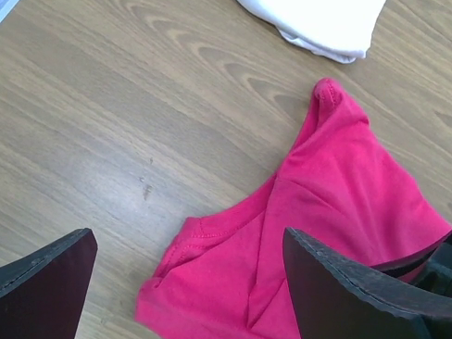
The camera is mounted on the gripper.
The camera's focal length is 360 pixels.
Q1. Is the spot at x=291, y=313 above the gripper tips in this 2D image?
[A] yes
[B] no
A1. [B] no

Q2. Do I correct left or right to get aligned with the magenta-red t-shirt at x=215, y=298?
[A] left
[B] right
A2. [B] right

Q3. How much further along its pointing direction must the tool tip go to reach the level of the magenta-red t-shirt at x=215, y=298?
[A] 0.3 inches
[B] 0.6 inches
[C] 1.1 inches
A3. [C] 1.1 inches

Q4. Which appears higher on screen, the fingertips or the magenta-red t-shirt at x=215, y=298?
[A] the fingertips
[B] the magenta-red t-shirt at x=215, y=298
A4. [A] the fingertips

